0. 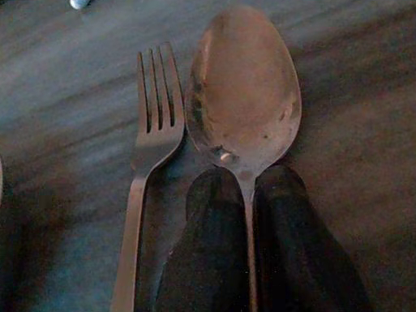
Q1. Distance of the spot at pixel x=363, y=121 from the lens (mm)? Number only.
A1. 108

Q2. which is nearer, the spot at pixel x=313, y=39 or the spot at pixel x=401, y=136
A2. spot at pixel x=401, y=136

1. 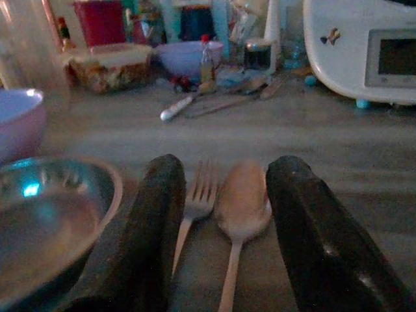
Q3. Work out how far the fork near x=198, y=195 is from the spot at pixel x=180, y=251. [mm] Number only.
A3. 52

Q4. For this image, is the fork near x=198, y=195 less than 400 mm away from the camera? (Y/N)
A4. Y

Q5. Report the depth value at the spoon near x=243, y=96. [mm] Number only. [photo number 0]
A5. 126

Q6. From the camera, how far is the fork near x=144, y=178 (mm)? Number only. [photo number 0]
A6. 121

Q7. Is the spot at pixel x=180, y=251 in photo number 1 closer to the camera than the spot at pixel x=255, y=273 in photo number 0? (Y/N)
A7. N

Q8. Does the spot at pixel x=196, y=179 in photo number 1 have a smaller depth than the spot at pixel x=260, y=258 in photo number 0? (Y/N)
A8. N

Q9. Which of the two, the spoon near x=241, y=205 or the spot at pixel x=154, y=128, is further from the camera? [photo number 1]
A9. spot at pixel x=154, y=128

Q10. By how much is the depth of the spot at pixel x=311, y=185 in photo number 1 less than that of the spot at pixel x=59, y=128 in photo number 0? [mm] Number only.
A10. 102

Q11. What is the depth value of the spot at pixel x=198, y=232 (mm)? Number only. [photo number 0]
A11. 68

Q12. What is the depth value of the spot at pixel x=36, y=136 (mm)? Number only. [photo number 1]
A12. 242

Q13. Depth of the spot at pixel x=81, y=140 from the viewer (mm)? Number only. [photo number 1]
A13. 324

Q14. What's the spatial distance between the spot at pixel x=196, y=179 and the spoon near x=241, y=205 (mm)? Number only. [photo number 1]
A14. 55

